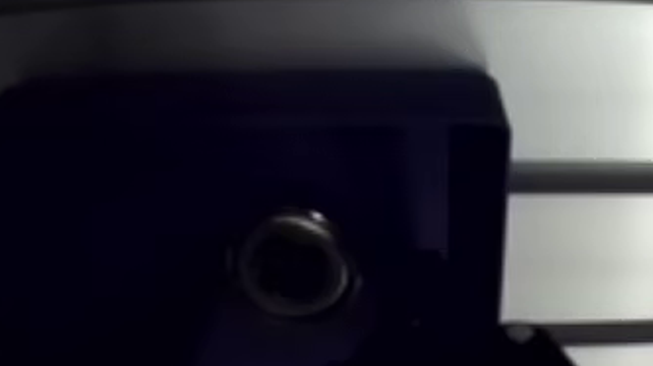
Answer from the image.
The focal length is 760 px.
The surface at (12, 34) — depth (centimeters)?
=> 18.1cm
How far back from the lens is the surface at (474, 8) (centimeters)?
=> 16.5cm
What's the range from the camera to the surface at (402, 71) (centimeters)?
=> 17.0cm
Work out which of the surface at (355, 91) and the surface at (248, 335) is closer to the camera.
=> the surface at (355, 91)
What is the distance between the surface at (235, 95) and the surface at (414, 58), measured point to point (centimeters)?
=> 4.2cm
